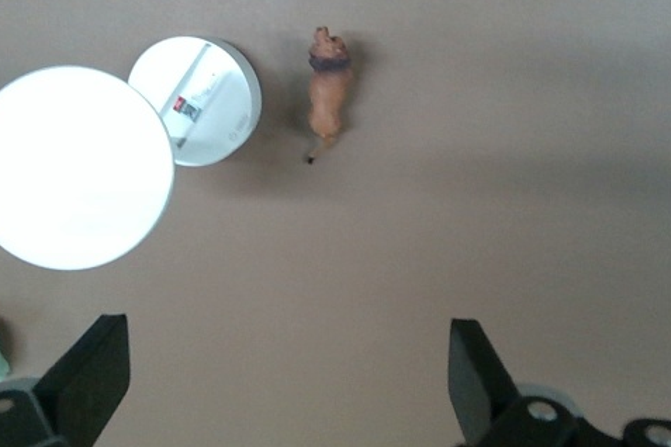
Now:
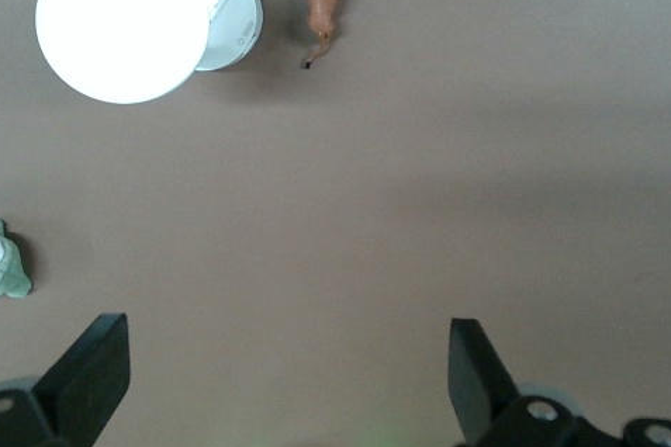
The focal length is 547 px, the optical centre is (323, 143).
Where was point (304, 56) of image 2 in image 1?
[307, 150]
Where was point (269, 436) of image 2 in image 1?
out of view
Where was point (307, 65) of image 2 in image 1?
[310, 160]
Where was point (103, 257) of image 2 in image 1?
hidden
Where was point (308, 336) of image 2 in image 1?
[302, 445]
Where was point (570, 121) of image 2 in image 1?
[612, 237]
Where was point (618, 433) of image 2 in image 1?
on the gripper
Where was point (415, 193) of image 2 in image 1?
[427, 304]
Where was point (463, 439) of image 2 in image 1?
on the gripper
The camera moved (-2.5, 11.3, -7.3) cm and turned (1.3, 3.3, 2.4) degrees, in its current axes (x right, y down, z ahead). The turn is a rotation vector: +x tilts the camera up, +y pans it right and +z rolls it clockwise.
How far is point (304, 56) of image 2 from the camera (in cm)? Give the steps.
In image 1: (307, 150)
Lens distortion: small
With the camera's turn undone = (307, 150) rotated by (-1.3, -3.3, -2.4) degrees = (276, 164)
Shift in y = 164 − 56 = 108 px
Pixels from centre = 164 − 143 = 21 px
Depth = (focal length × move down − pixels from centre × move ahead) / shift = (547 × 11.3 − 21 × (-7.3)) / 108 = (6181.1 − (-153.3)) / 108 = 6334.4 / 108 = 58.7 cm
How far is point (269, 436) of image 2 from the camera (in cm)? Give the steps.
In image 1: out of view, so can't triangulate
Estimated depth ≈ 68.5 cm
